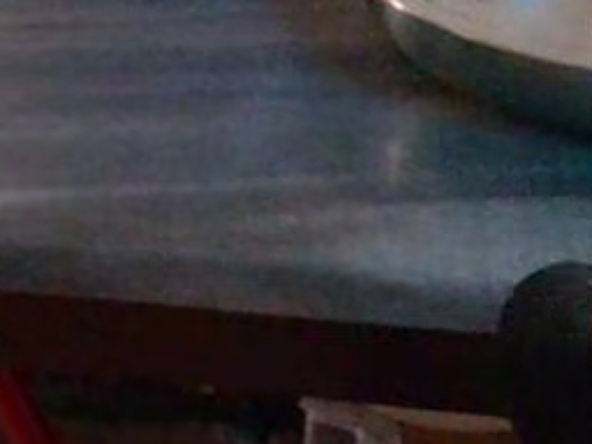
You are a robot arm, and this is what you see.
Question: The surface at [401, 77] and the surface at [382, 285]: which is further from the camera?
Answer: In this photo, of the surface at [401, 77] and the surface at [382, 285], the more distant one is the surface at [401, 77].

Question: Need depth of the surface at [396, 327] from the camera. Round it.
Answer: The surface at [396, 327] is at a depth of 20 centimeters.

Question: Give me the direct distance from the surface at [396, 327] to the surface at [537, 167]. Round it.
Answer: Measured in 3D, the distance from the surface at [396, 327] to the surface at [537, 167] is 5 centimeters.

